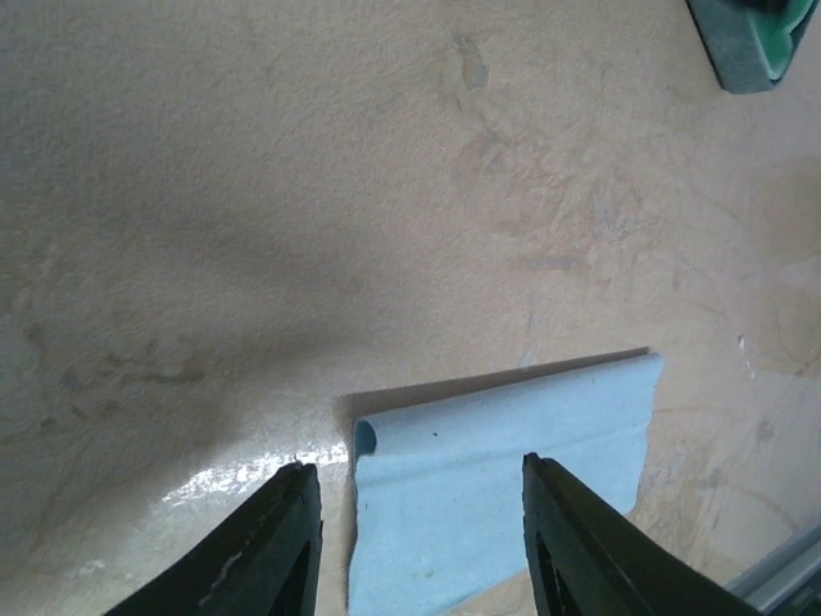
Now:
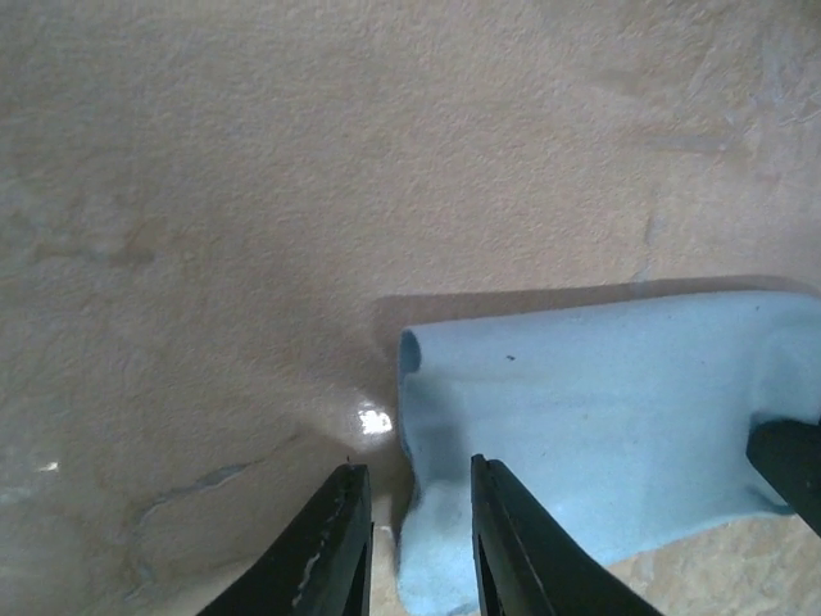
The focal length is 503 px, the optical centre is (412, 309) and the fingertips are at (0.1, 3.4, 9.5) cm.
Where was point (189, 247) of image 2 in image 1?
[227, 366]
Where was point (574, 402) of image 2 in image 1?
[474, 460]
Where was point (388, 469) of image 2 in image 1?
[343, 525]
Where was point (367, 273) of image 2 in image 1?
[346, 373]
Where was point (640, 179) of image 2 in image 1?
[523, 290]
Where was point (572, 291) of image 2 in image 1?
[482, 373]
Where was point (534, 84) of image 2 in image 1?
[454, 235]
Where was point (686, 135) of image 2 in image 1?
[551, 259]
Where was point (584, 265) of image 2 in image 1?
[489, 352]
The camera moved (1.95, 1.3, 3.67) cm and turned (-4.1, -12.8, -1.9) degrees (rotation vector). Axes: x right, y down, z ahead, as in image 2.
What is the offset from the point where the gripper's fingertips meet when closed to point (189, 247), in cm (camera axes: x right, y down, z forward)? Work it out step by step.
Same point in image 1: (227, 366)
Lens distortion: small
Corrected for the turn = (227, 366) rotated by (4.1, 12.8, 1.9) degrees = (346, 324)
Shift in x = 346 − 189 = 157 px
Pixels from centre = 346 − 412 = -66 px
Depth = (focal length × move right − pixels from centre × move ahead) / shift = (503 × 1.95 − (-66) × 3.67) / 157 = (980.85 − (-242.22)) / 157 = 1223.07 / 157 = 7.8 cm
Right of the camera = (x − centre x) × depth / focal length = (189 − 412) × 7.8 / 503 = -3.5 cm
Down from the camera = (y − centre y) × depth / focal length = (247 − 309) × 7.8 / 503 = -1.0 cm
Offset = (right, down, depth) − fingertips = (-3.5, -1.0, 7.8) − (0.1, 3.4, 9.5) = (-3.6, -4.4, -1.7) cm
Between the fingers? no
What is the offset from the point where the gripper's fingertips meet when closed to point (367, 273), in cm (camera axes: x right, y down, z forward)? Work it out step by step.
Same point in image 1: (346, 373)
Lens distortion: small
Corrected for the turn = (346, 373) rotated by (4.1, 12.8, 1.9) degrees = (457, 336)
Shift in x = 457 − 367 = 90 px
Pixels from centre = 457 − 412 = 45 px
Depth = (focal length × move right − pixels from centre × move ahead) / shift = (503 × 1.95 − 45 × 3.67) / 90 = (980.85 − 165.15) / 90 = 815.7 / 90 = 9.1 cm
Right of the camera = (x − centre x) × depth / focal length = (367 − 412) × 9.1 / 503 = -0.8 cm
Down from the camera = (y − centre y) × depth / focal length = (273 − 309) × 9.1 / 503 = -0.7 cm
Offset = (right, down, depth) − fingertips = (-0.8, -0.7, 9.1) − (0.1, 3.4, 9.5) = (-0.9, -4.1, -0.4) cm
Between the fingers? no
